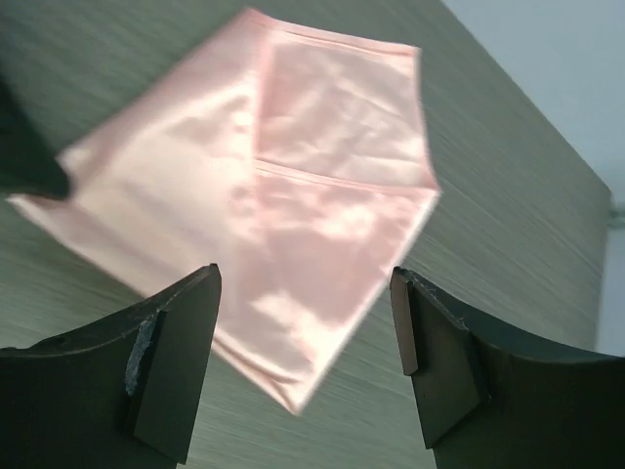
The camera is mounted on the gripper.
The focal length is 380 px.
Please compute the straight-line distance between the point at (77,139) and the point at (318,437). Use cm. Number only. 26.5
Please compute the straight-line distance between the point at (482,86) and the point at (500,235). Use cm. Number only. 18.5
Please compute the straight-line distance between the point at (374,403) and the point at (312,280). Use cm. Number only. 11.7
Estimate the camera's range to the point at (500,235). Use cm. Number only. 44.1
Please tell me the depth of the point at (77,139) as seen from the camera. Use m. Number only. 0.233
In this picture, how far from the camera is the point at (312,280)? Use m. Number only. 0.302
